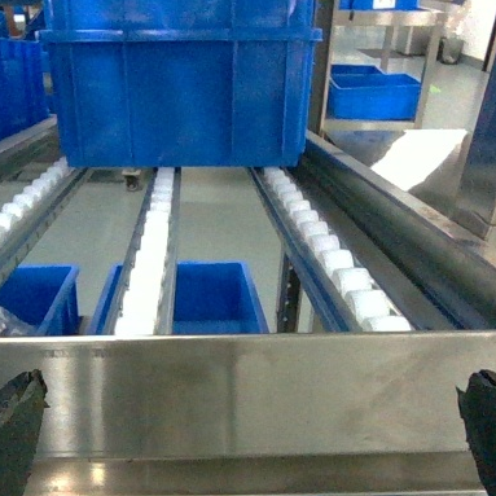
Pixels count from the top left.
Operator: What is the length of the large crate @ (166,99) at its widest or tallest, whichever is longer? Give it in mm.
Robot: close to 314 mm
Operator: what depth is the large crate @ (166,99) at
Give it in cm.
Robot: About 65.0 cm.
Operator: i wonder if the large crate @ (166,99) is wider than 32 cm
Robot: No.
